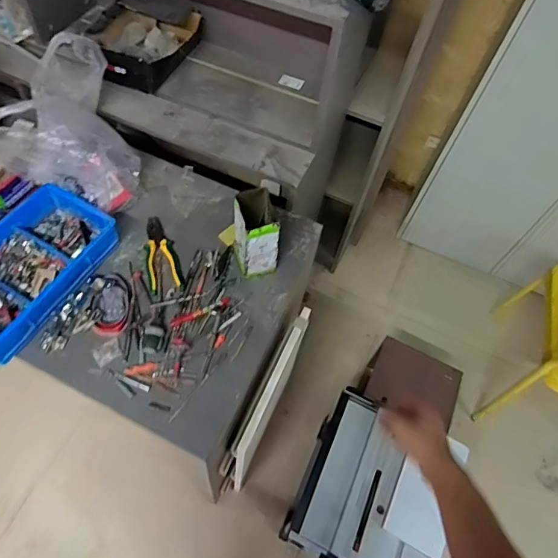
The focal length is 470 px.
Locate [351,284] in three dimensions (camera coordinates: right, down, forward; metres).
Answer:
(0.281, 0.015, 1.854)

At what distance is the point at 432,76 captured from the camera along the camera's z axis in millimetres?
1706

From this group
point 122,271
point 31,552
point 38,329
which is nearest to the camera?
point 38,329

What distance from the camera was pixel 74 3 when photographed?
1.18 metres

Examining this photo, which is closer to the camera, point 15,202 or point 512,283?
point 15,202

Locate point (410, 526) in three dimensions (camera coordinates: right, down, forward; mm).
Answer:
(320, 606, 1240)

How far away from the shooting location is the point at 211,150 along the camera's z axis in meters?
1.09

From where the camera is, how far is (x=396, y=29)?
1.38 meters

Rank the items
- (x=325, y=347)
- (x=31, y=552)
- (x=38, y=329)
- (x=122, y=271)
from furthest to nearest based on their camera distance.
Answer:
1. (x=325, y=347)
2. (x=31, y=552)
3. (x=122, y=271)
4. (x=38, y=329)

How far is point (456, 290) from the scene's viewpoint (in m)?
1.97

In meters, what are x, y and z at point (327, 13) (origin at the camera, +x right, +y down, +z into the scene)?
(0.087, -0.475, 0.797)

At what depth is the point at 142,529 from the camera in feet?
4.68

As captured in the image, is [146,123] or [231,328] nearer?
[231,328]

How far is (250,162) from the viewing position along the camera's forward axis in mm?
1063

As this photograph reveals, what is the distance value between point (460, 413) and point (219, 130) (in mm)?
1331

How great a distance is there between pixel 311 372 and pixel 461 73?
1195mm

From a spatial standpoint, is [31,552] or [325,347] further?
[325,347]

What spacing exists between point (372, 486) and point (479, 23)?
1417 mm

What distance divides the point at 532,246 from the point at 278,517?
51.42 inches

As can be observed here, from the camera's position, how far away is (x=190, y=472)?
4.930 feet

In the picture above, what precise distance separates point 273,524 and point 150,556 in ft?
1.20

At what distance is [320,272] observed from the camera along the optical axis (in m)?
1.86

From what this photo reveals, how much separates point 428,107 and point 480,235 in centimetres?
55.1
